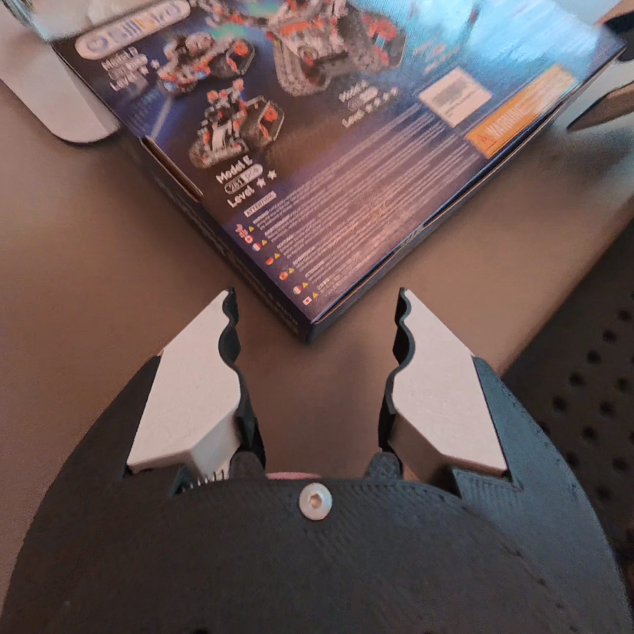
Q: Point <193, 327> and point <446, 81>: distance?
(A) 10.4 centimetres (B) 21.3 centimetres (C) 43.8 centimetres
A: (B)
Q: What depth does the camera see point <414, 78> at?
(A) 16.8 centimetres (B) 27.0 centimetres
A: (A)
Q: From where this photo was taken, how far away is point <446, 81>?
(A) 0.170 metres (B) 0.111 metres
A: (A)
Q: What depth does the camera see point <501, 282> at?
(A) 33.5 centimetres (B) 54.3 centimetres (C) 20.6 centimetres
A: (C)
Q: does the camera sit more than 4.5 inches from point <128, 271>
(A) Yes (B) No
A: (A)
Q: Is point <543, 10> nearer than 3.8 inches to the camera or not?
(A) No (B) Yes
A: (A)
